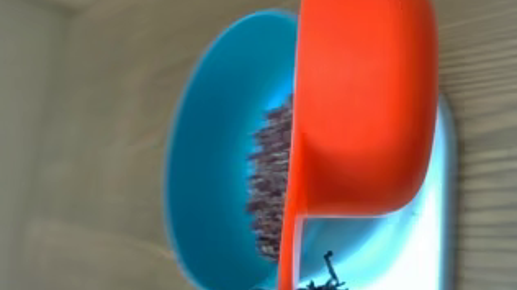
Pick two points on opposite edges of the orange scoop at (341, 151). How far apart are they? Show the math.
Physical size ≈ 2.7 cm
Edge pixels: (291, 147), (427, 158)
Size in the image = sqrt((427 - 291)^2 + (158 - 147)^2) = 136 px
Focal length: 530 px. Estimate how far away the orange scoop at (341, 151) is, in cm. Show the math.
Depth = focal length * physical size / size in the image = 530 * 2.7 / 136 = 10.5 cm
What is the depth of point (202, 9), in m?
0.601
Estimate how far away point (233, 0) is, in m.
0.550
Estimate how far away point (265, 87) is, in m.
0.376
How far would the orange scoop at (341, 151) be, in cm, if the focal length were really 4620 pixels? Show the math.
Depth = focal length * physical size / size in the image = 4620 * 2.7 / 136 = 91.7 cm
